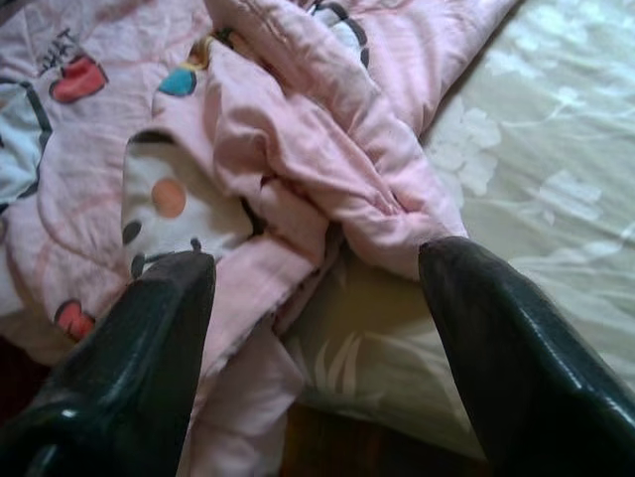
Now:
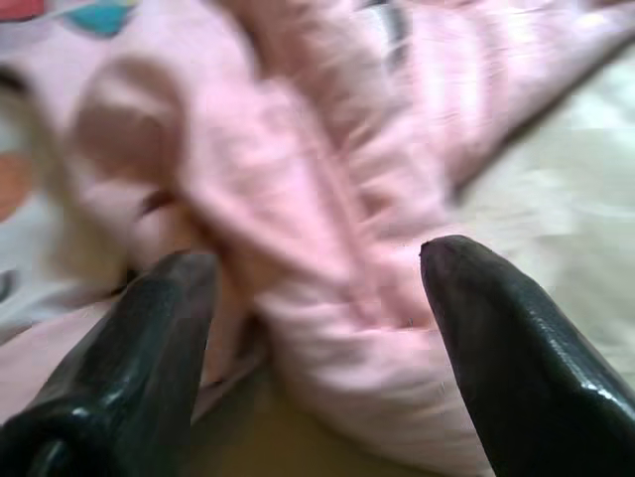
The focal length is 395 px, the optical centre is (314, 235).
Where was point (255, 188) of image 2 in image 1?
[316, 160]
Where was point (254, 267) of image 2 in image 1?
[327, 199]
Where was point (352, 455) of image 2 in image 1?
[400, 292]
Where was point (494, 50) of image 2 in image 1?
[428, 36]
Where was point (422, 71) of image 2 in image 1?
[384, 63]
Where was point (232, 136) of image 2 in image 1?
[295, 135]
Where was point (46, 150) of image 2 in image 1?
[192, 170]
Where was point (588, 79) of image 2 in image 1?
[496, 37]
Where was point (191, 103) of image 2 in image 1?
[274, 124]
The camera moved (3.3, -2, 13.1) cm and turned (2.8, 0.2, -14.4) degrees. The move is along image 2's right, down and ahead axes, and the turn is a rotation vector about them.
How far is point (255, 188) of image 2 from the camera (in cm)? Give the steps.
In image 1: (316, 160)
Lens distortion: small
With the camera's turn undone = (316, 160) rotated by (-2.8, -0.2, 14.4) degrees = (331, 182)
Shift in x = 331 - 255 = 76 px
Pixels from centre = 331 - 314 = 17 px
Depth = (focal length × move right - pixels from centre × move ahead) / shift = (395 × 3.3 - 17 × 13.1) / 76 = (1303.5 - 222.7) / 76 = 1080.8 / 76 = 14.2 cm
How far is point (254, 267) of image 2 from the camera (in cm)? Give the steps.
In image 1: (327, 199)
Lens distortion: small
With the camera's turn undone = (327, 199) rotated by (-2.8, -0.2, 14.4) degrees = (332, 222)
Shift in x = 332 - 254 = 78 px
Pixels from centre = 332 - 314 = 18 px
Depth = (focal length × move right - pixels from centre × move ahead) / shift = (395 × 3.3 - 18 × 13.1) / 78 = (1303.5 - 235.8) / 78 = 1067.7 / 78 = 13.7 cm
